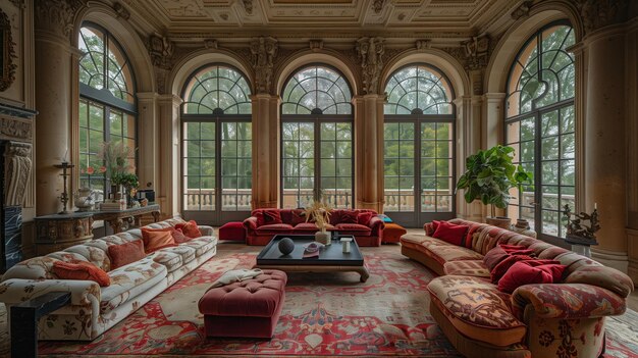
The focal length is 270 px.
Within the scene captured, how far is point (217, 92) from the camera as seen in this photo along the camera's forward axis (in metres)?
7.34

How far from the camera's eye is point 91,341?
2312 millimetres

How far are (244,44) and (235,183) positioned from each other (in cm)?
359

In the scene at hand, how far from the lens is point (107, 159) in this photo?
4.96 metres

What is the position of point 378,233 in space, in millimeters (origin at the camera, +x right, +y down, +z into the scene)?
(1208, 1094, 5434)

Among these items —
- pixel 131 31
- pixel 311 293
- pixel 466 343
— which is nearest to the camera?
pixel 466 343

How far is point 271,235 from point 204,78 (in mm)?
4832

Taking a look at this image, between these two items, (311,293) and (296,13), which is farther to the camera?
(296,13)

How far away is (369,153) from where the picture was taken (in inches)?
269

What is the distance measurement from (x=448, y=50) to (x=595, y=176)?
4.40 metres

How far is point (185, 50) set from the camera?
689 cm

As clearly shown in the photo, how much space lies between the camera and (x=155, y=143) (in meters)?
6.71

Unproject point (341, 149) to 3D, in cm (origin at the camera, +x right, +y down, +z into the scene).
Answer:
(62, -80, 729)

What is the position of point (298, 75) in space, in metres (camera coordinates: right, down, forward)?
(-0.57, -2.81, 7.31)

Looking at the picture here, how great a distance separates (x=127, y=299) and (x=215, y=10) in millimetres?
5999

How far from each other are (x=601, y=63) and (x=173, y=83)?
27.5 ft

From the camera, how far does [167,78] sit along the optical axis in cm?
685

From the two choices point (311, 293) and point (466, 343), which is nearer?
point (466, 343)

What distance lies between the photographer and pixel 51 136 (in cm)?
425

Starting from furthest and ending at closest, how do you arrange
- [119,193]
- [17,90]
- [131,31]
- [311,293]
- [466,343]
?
[131,31], [119,193], [17,90], [311,293], [466,343]

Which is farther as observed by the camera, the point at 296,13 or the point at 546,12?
the point at 296,13

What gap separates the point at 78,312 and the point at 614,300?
4.13m

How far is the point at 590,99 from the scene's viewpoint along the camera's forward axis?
396cm
